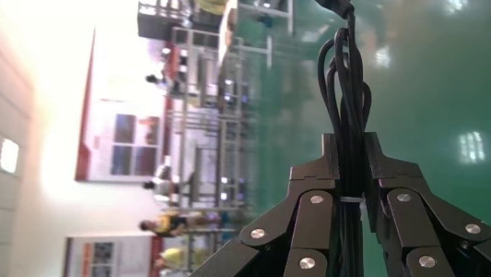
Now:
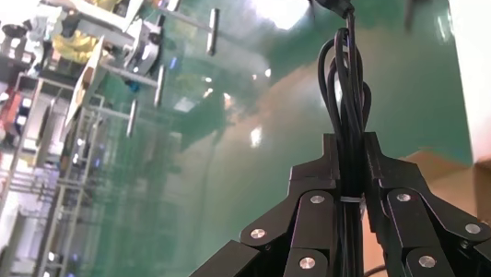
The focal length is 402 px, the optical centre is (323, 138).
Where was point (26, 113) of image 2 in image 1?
[185, 62]
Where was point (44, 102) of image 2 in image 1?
[196, 50]
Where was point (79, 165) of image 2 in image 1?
[232, 102]
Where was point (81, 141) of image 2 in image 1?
[229, 81]
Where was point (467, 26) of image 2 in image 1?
out of view
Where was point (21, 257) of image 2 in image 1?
[203, 181]
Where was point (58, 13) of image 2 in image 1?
out of view
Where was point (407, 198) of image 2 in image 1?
on the gripper
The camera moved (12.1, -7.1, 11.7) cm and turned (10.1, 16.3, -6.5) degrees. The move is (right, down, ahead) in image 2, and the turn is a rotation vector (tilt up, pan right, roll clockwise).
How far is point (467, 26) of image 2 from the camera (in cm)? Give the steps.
Match in image 1: out of view, so can't triangulate
Depth ≈ 50.6 cm
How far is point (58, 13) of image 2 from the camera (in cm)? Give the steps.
Match in image 1: out of view, so can't triangulate
Depth ≈ 236.3 cm
